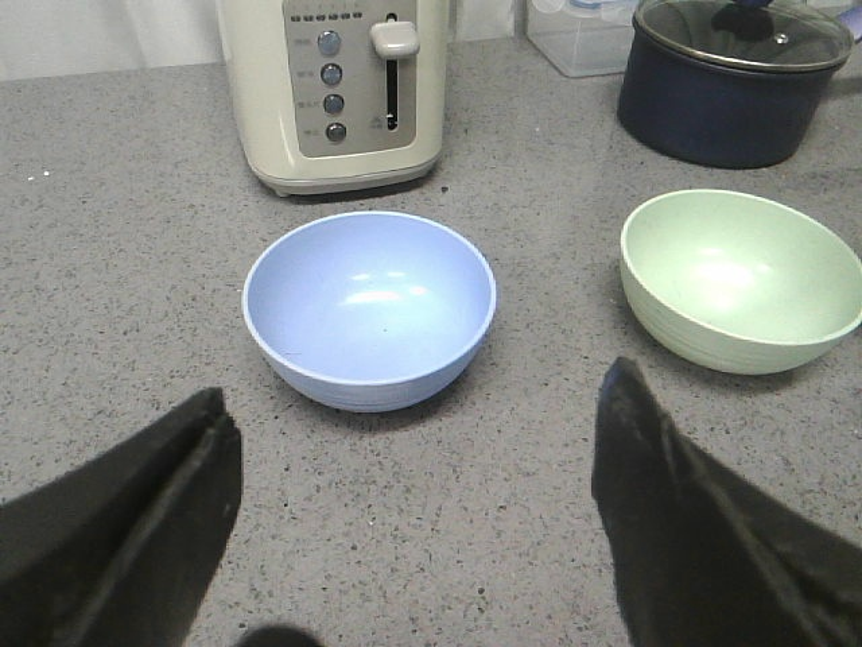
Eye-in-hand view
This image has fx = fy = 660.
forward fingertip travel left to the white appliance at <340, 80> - 35.3 cm
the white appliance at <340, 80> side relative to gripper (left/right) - left
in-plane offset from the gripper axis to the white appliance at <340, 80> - left: 5.4 cm, then up: 5.2 cm
